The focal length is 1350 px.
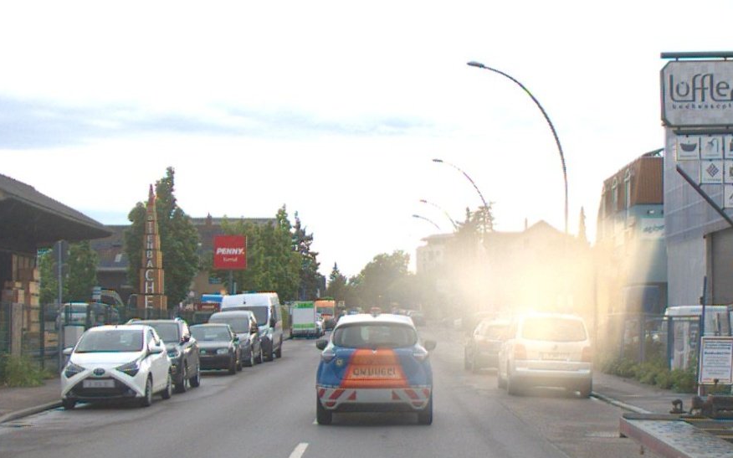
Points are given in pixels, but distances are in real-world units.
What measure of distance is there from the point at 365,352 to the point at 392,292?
0.89 metres

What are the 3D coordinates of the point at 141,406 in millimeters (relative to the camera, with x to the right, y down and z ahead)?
(-4178, 3142, 25101)

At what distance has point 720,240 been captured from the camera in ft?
221

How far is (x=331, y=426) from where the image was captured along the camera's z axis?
1894 centimetres

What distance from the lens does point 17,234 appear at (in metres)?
60.1

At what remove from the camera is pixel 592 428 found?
1916 centimetres

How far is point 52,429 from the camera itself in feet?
65.6

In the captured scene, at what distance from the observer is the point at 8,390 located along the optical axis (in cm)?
2779

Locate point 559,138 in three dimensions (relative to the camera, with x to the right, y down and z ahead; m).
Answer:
(6.76, -3.00, 47.47)

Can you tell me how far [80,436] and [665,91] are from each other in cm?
1326

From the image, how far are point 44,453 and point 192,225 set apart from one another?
56.4 metres

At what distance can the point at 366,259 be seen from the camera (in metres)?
18.9

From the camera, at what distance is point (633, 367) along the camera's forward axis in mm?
33833

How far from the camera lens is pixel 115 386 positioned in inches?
968

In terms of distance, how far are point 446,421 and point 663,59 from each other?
31.9ft

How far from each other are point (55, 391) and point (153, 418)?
7.23 m

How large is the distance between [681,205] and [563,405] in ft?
169

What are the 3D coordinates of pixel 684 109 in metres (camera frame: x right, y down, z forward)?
(6.11, -2.19, 26.07)
